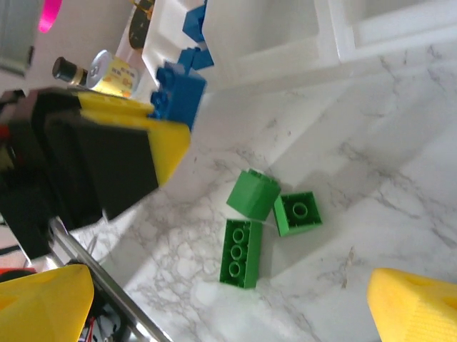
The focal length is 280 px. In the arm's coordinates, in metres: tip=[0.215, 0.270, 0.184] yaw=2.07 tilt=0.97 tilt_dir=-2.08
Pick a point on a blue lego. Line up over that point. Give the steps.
Blue lego: pixel (176, 99)
Where the gripper would land: (365, 277)
Gap right in the image ~ -0.051 m
Gap up in the image ~ 0.100 m
Image right, in the arm's axes = (cos(yaw), sin(yaw)) = (cos(2.07), sin(2.07)) = (-0.479, 0.878)
Image up, in the arm's axes = (-sin(yaw), cos(yaw)) = (-0.878, -0.479)
Move = gap right * image right + gap up * image up = -0.051 * (-0.479, 0.878) + 0.100 * (-0.878, -0.479) = (-0.063, -0.093) m
Goal = tip + move = (0.215, 0.270) + (-0.063, -0.093) = (0.152, 0.177) m
Length of the move = sqrt((-0.063)**2 + (-0.093)**2) = 0.112 m
Lined up before the move (within 0.02 m)? 0.112 >= 0.02, so no
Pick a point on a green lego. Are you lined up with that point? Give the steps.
Green lego: pixel (243, 234)
Where the gripper would land: (365, 277)
Gap right in the image ~ -0.099 m
Gap up in the image ~ 0.038 m
Image right, in the arm's axes = (cos(yaw), sin(yaw)) = (cos(2.07), sin(2.07)) = (-0.479, 0.878)
Image up, in the arm's axes = (-sin(yaw), cos(yaw)) = (-0.878, -0.479)
Move = gap right * image right + gap up * image up = -0.099 * (-0.479, 0.878) + 0.038 * (-0.878, -0.479) = (0.014, -0.105) m
Goal = tip + move = (0.215, 0.270) + (0.014, -0.105) = (0.229, 0.165) m
Length of the move = sqrt(0.014**2 + (-0.105)**2) = 0.106 m
Lined up (within 0.02 m)? 0.106 >= 0.02, so no
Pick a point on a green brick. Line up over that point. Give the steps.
Green brick: pixel (295, 210)
Where the gripper would land: (365, 277)
Gap right in the image ~ -0.045 m
Gap up in the image ~ 0.055 m
Image right, in the arm's axes = (cos(yaw), sin(yaw)) = (cos(2.07), sin(2.07)) = (-0.479, 0.878)
Image up, in the arm's axes = (-sin(yaw), cos(yaw)) = (-0.878, -0.479)
Move = gap right * image right + gap up * image up = -0.045 * (-0.479, 0.878) + 0.055 * (-0.878, -0.479) = (-0.027, -0.066) m
Goal = tip + move = (0.215, 0.270) + (-0.027, -0.066) = (0.188, 0.204) m
Length of the move = sqrt((-0.027)**2 + (-0.066)**2) = 0.071 m
Lined up before the move (within 0.02 m)? 0.071 >= 0.02, so no
